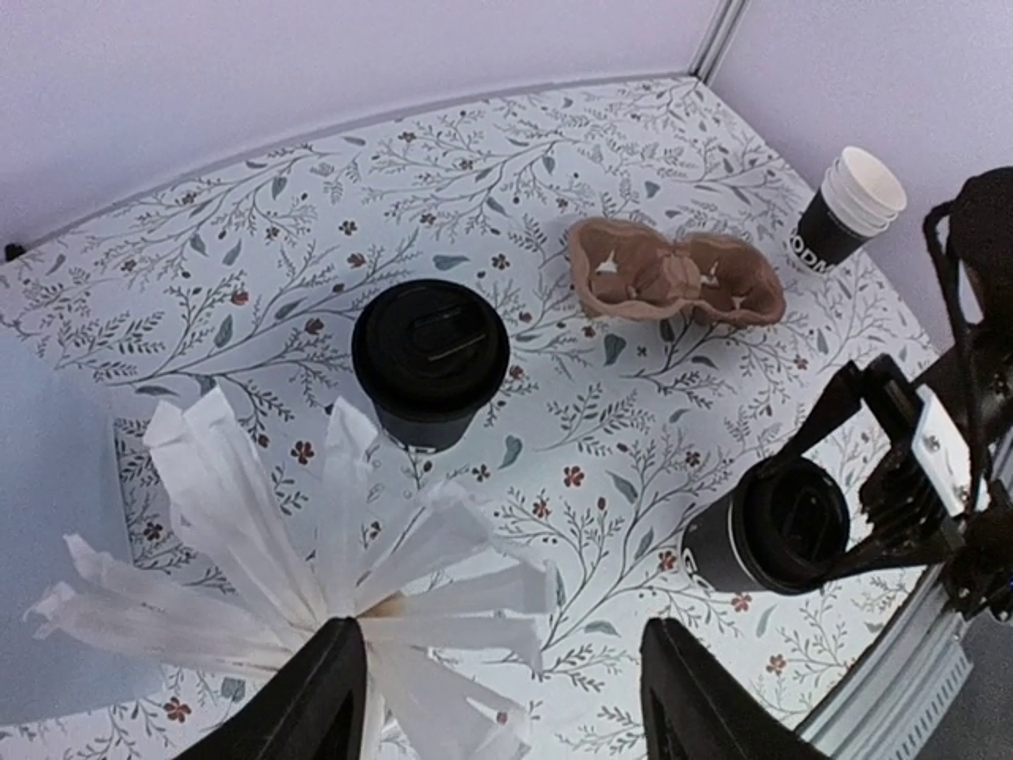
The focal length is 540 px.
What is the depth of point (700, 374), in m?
0.46
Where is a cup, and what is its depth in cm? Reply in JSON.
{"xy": [776, 531], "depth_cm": 26.7}
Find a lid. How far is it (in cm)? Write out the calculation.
Location: (431, 347)
Edge pixels: (353, 350), (508, 350)
Apparent size = 508 − 353 = 155 px
Physical size ≈ 8.6 cm
Distance = focal length × physical size / apparent size = 540 × 8.6 / 155 = 30.0 cm
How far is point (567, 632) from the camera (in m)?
0.34
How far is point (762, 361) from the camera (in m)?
0.48
